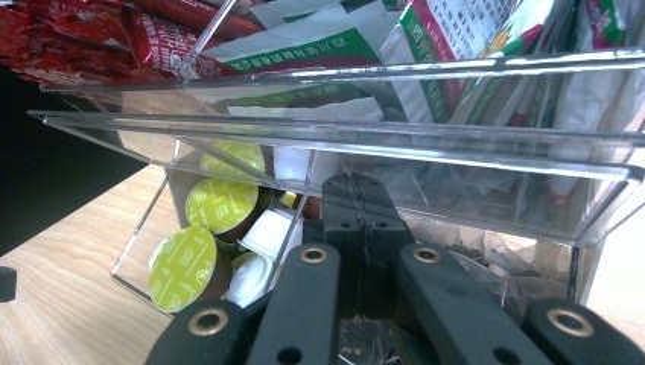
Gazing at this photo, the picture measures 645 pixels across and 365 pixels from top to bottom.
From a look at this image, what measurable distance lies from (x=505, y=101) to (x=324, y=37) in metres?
0.057

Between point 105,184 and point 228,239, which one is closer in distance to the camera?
point 228,239

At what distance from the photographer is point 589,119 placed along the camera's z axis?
8.4 centimetres

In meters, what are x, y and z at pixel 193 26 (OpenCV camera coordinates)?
(-0.050, -0.061, 0.128)

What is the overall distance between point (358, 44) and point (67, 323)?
1.216 feet

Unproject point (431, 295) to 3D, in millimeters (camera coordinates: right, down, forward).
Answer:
(19, 20, 59)

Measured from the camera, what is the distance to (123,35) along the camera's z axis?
0.405 feet

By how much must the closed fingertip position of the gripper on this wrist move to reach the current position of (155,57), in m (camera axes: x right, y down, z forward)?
(-0.067, -0.050, 0.003)

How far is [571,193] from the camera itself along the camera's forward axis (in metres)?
0.078

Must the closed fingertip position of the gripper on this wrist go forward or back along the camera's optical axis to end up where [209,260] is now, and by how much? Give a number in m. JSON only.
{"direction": "forward", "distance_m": 0.082}

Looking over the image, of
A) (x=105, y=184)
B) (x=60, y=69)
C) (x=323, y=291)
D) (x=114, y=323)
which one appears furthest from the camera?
(x=105, y=184)

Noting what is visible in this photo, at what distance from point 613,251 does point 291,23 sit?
0.948ft

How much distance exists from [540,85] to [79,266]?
0.463m

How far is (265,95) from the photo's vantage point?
0.301 ft

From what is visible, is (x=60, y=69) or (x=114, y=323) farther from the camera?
(x=114, y=323)

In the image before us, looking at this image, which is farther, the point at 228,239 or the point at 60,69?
the point at 228,239

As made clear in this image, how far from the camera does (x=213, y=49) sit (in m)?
0.122

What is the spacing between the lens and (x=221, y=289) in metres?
0.198

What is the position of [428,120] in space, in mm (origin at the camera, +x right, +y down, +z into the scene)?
(36, -21, 113)

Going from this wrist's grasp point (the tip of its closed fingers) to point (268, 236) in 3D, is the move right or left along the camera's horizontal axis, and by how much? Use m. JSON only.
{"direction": "left", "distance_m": 0.042}

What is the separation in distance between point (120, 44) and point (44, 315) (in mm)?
334

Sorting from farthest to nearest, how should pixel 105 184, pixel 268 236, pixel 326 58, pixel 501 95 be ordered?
pixel 105 184
pixel 268 236
pixel 326 58
pixel 501 95

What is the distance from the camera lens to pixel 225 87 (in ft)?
0.307

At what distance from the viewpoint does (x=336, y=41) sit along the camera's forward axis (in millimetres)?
105

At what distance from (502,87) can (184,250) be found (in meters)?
0.192

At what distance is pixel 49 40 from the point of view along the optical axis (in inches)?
6.19

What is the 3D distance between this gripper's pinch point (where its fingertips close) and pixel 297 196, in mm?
115
